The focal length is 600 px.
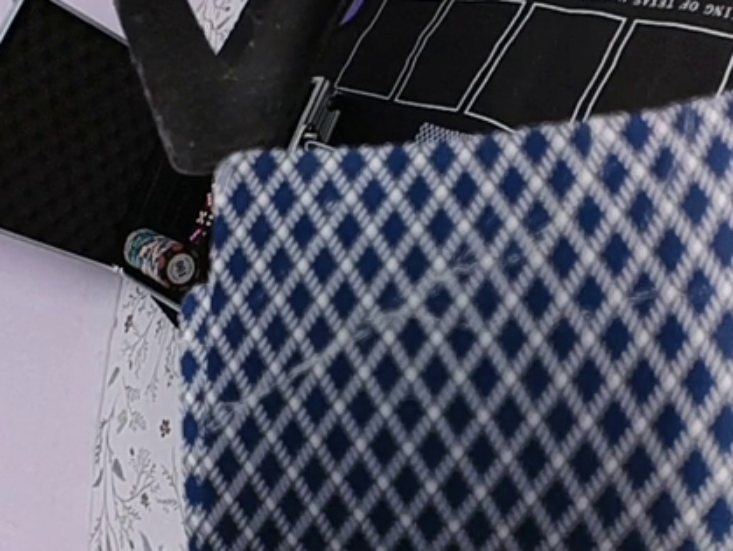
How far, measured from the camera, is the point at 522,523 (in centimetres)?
4.4

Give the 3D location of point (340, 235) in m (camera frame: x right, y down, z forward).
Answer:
(-0.002, -0.004, 0.053)

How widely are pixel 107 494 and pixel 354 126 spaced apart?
42.1cm

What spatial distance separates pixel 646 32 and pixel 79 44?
45.5cm

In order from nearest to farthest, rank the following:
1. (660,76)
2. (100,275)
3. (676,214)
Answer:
1. (676,214)
2. (660,76)
3. (100,275)

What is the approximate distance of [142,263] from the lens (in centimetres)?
51.0

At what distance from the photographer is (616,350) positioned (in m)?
0.043

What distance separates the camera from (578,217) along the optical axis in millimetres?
46

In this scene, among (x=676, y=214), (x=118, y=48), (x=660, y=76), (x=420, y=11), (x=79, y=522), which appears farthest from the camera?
(x=79, y=522)

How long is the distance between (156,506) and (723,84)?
0.517m

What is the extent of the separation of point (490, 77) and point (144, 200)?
0.357 metres

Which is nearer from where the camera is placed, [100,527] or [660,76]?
[660,76]

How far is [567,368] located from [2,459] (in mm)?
602

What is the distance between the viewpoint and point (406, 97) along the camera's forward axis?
40.9 centimetres

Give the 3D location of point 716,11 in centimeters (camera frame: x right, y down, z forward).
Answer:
(18.9, -15.1, 26.9)

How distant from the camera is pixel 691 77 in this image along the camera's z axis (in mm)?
271

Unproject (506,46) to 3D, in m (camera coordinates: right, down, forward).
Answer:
(0.088, -0.151, 0.363)

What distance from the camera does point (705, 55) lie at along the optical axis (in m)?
0.268

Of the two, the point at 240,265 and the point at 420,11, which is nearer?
the point at 240,265

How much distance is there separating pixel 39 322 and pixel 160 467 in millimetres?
204

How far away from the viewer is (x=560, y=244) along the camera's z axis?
4.6 centimetres

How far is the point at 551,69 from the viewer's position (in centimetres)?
33.5

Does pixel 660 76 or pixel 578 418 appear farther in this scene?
pixel 660 76
